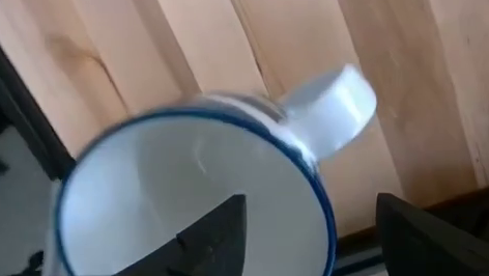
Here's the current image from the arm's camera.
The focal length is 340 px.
If a scanner swept across the photo starting from its left edge, which would it reach first, the handle or the white blue-rimmed mug?
Options: the white blue-rimmed mug | the handle
-> the white blue-rimmed mug
To get the handle more centred, should the arm rotate the camera a bit left?
Options: no | yes
-> no
After applying np.flipud to the image, which would appear lower, the white blue-rimmed mug or the handle?
Options: the white blue-rimmed mug | the handle
-> the handle
If the gripper pushed the white blue-rimmed mug sideways away from itself, which way would the white blue-rimmed mug slide, left or right, from the camera's view?
Options: left | right
-> left
